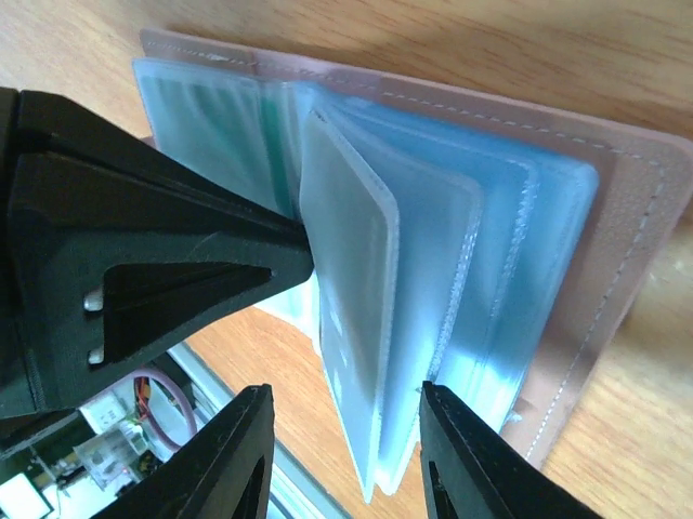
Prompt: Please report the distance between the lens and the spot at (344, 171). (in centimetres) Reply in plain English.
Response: The distance between the camera and the spot at (344, 171) comes out to 9.2 cm.

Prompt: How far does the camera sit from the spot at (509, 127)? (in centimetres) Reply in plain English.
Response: Measured from the camera, the spot at (509, 127) is 7.9 cm away.

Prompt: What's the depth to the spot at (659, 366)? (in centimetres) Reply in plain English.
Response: From the viewpoint of this photo, the spot at (659, 366) is 8.2 cm away.

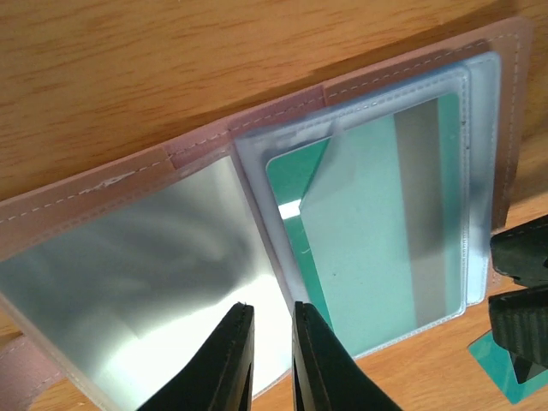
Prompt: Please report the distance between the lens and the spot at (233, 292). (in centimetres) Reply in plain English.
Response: The distance between the camera and the spot at (233, 292) comes out to 10.7 cm.

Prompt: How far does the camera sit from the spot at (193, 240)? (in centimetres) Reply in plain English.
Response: Measured from the camera, the spot at (193, 240) is 9.7 cm away.

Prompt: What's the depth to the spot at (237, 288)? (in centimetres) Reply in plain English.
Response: From the viewpoint of this photo, the spot at (237, 288) is 10.7 cm away.

